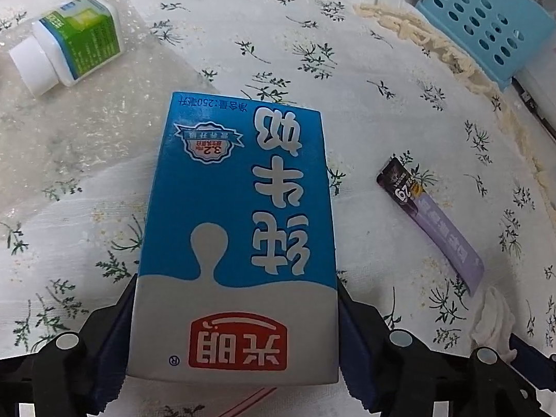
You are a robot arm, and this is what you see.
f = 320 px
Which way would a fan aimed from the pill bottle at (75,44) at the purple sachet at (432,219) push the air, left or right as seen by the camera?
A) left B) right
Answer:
B
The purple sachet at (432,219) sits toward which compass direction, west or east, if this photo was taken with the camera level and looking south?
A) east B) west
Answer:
B
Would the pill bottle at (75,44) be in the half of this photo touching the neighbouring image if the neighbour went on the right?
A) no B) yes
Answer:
A
